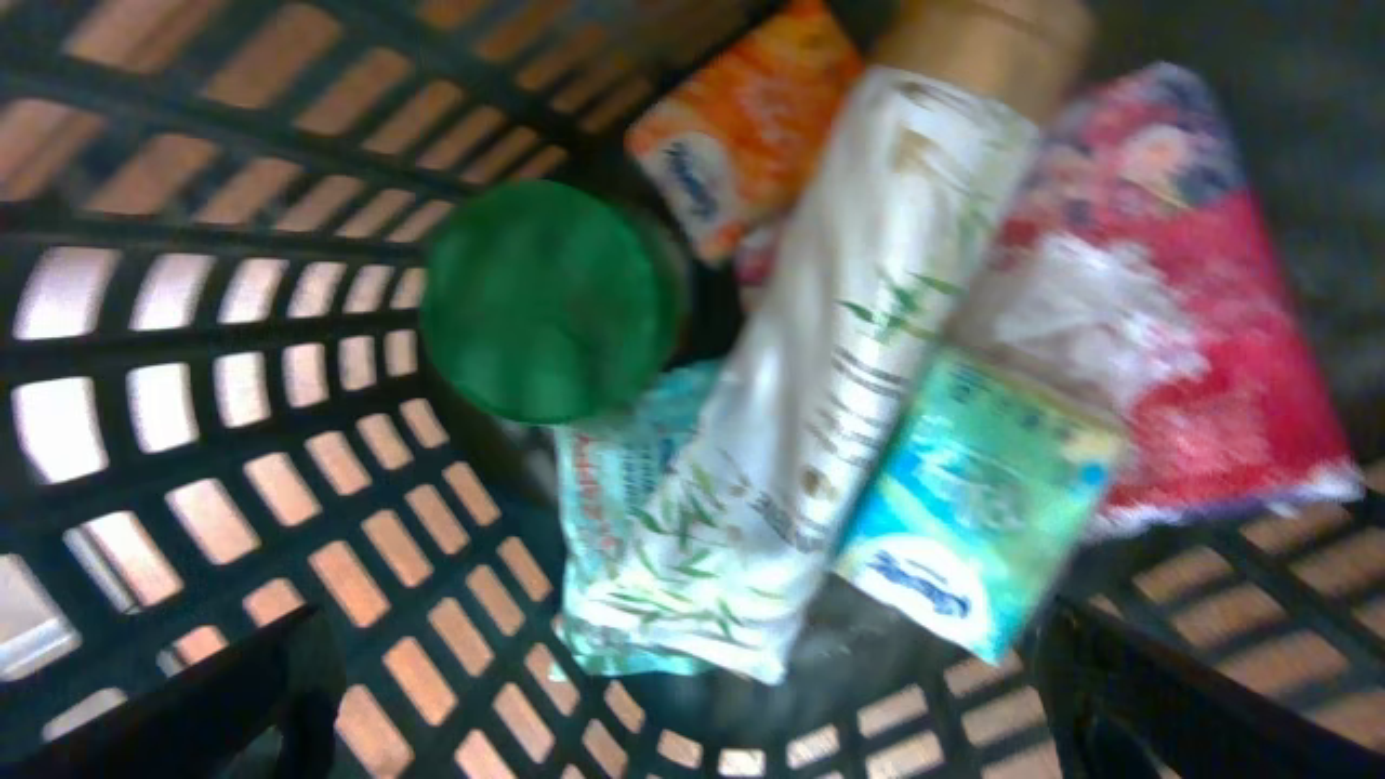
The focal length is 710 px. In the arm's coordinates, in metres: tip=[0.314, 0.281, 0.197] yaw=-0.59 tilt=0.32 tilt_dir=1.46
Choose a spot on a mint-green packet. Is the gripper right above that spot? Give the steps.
Mint-green packet: pixel (979, 505)
Where the gripper would land: (751, 439)
Error right in the image ≈ 0.060 m
Error up in the image ≈ -0.009 m
Image right, in the arm's axes = (cos(yaw), sin(yaw)) = (cos(-0.59), sin(-0.59)) = (0.831, -0.556)
Image up, in the arm's axes = (-sin(yaw), cos(yaw)) = (0.556, 0.831)
Move = error right × image right + error up × image up = 0.060 × (0.831, -0.556) + (-0.009) × (0.556, 0.831) = (0.045, -0.041) m
New position = tip + move = (0.314, 0.281) + (0.045, -0.041) = (0.359, 0.240) m
Distance to move = √(0.045² + (-0.041)²) = 0.061 m
Lined up (within 0.02 m)? 0.061 ≥ 0.02, so no
